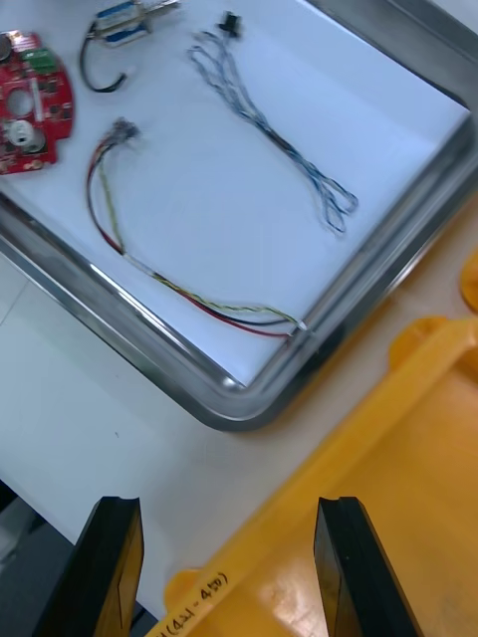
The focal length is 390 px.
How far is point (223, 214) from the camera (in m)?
0.26
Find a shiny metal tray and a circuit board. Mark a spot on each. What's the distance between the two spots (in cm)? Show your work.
Shiny metal tray: pixel (422, 38), depth ≈ 20.6 cm
Circuit board: pixel (35, 94), depth ≈ 26.0 cm
Gap in the image plane ≈ 23.2 cm
Depth gap = 26.0 - 20.6 = 5.4 cm
Total distance = √(gap in the image plane² + depth gap²) = √(23.2² + 5.4²) = 23.8 cm
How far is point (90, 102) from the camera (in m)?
0.26
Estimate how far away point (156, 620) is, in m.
0.30
